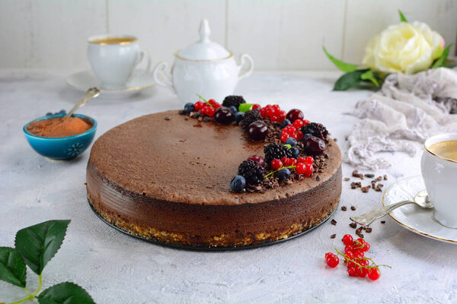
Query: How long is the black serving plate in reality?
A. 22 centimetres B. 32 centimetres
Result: A
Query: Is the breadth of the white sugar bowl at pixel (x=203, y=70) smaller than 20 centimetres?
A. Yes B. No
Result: A
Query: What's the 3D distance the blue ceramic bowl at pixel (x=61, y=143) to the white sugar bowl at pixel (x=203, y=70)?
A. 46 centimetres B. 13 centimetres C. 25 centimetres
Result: C
